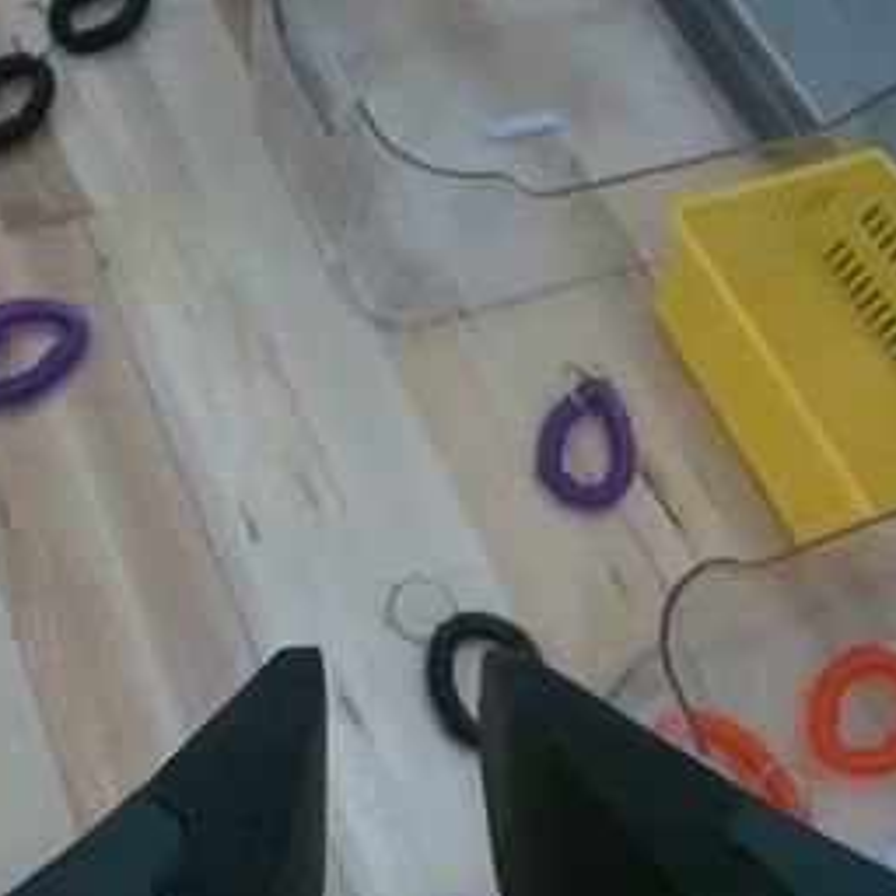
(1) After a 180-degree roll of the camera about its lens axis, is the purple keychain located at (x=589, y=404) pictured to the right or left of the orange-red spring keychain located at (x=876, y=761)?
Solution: right
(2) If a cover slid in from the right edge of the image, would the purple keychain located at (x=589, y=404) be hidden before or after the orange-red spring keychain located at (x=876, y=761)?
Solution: after
